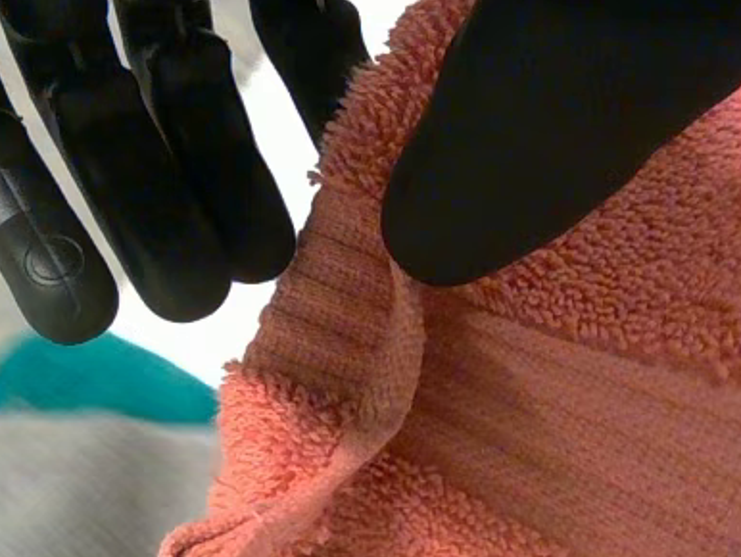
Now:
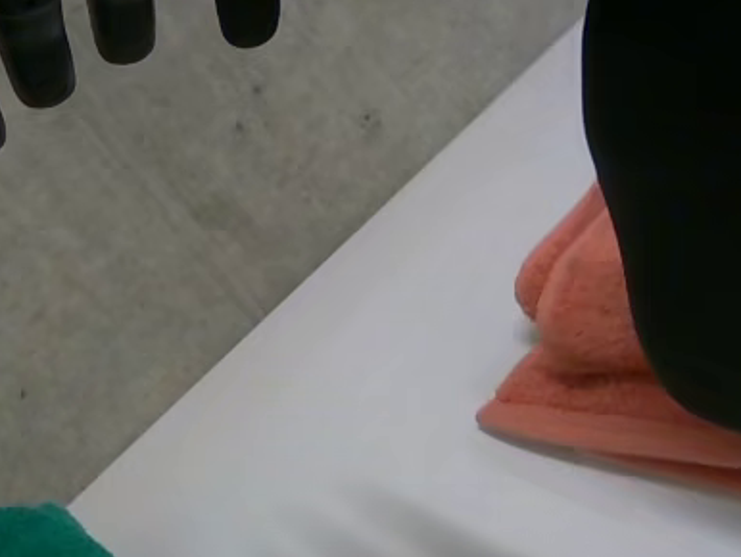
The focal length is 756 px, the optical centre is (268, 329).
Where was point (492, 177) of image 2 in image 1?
out of view
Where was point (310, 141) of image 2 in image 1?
out of view
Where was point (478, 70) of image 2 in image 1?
out of view
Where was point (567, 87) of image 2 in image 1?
out of view
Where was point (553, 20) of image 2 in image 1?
out of view
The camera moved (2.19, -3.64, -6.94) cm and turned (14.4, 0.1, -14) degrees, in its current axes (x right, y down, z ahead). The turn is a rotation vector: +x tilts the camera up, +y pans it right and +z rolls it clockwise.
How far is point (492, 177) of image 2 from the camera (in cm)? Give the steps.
Match in image 1: out of view, so can't triangulate
Depth ≈ 60.2 cm
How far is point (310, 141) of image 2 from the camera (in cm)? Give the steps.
Match in image 1: out of view, so can't triangulate
Depth ≈ 73.2 cm
